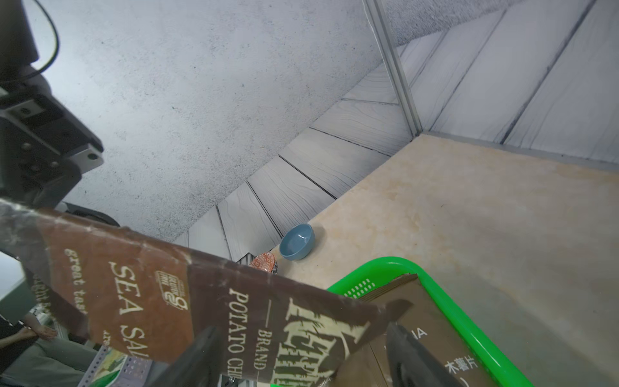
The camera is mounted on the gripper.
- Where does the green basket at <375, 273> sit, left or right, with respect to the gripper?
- Right
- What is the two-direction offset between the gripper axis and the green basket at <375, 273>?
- Right by 4.3 inches and down by 6.2 inches
